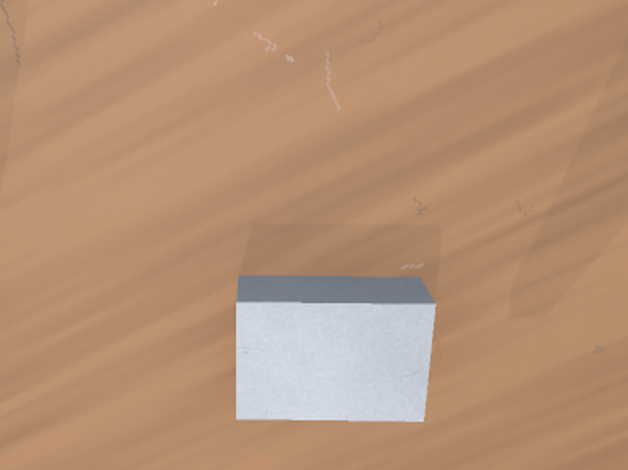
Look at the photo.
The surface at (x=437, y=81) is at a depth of 12.4cm.
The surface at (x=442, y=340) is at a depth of 14.0cm.
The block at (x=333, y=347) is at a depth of 12.6cm.
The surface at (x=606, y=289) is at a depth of 13.9cm.
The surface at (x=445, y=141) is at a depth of 12.8cm.
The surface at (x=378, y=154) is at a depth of 12.7cm.
